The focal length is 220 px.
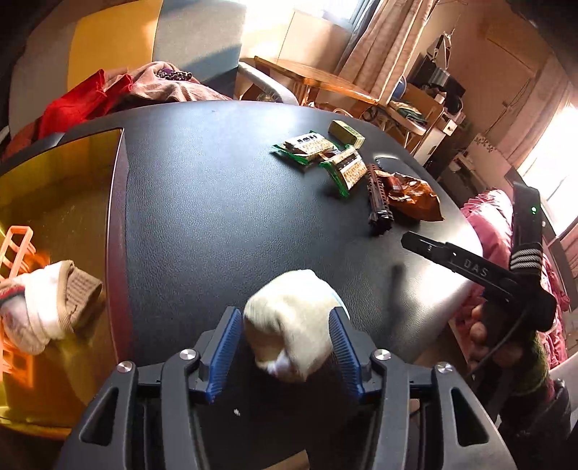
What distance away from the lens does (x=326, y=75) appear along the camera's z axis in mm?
895

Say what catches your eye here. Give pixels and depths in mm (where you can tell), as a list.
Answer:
- orange rack (18,245)
- black table (217,203): 222 mm
- gold-lined container (58,194)
- rolled white sock (293,321): 120 mm

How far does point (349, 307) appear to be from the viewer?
19.8cm

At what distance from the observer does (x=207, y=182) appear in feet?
0.771

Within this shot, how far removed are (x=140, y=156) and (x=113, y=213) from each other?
159mm

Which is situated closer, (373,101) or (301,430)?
(301,430)

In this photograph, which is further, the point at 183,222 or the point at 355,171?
the point at 355,171

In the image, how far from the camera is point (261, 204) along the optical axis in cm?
23.9

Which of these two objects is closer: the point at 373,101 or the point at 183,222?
the point at 183,222

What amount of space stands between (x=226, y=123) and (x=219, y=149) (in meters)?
0.094

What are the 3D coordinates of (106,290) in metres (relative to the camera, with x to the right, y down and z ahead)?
(-0.093, 0.020, 0.088)

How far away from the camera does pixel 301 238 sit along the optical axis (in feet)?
0.750

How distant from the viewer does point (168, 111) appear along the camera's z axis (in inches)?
12.37

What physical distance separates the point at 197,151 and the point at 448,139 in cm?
253.1

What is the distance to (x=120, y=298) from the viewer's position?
4.52 inches

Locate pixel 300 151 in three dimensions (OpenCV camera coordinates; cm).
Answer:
(2.5, -14.9, 30.3)

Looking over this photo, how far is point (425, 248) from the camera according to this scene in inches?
7.29

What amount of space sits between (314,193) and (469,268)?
0.204 meters
